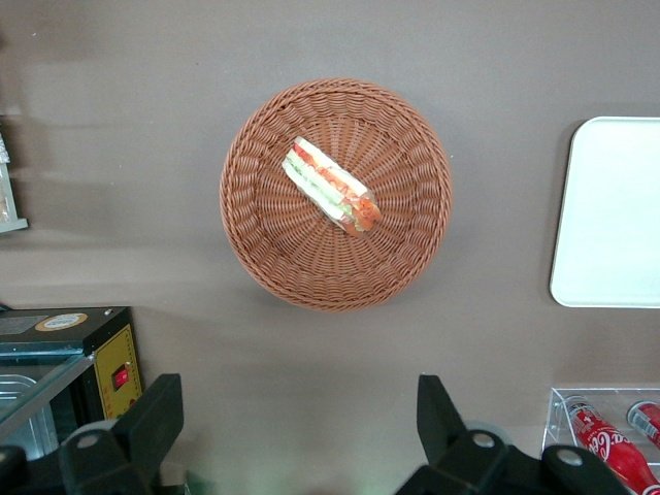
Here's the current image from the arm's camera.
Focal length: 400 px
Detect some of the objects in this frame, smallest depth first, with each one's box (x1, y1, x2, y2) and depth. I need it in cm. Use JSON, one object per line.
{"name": "wrapped sandwich", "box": [283, 137, 382, 236], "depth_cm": 43.3}
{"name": "black and yellow machine", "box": [0, 306, 142, 459], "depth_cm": 47.1}
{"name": "red soda can", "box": [565, 396, 660, 495], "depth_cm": 54.5}
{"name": "brown wicker basket", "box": [220, 78, 452, 311], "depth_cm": 56.1}
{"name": "white tray", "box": [551, 117, 660, 308], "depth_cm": 56.6}
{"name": "clear plastic bin", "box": [542, 388, 660, 476], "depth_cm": 62.4}

